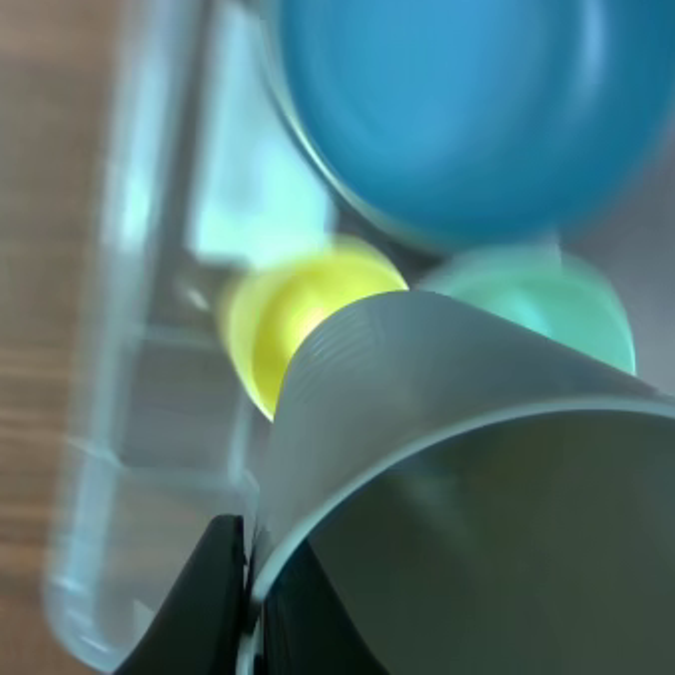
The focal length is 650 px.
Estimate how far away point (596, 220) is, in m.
0.38
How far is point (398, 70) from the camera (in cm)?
32.1
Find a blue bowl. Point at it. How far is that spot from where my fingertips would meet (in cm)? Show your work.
Where the fingertips would meet: at (256, 546), depth ≈ 9.5 cm
Blue bowl: at (480, 72), depth ≈ 33.1 cm
Ahead = object depth - fingertip depth = 33.1 - 9.5 = 23.6 cm
Right of the fingertips ≈ 11.3 cm
Down from the fingertips ≈ -15.9 cm
Total distance = √(ahead² + right² + down²) = √(23.6² + 11.3² + (-15.9)²) = 30.6 cm
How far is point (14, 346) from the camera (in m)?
0.31
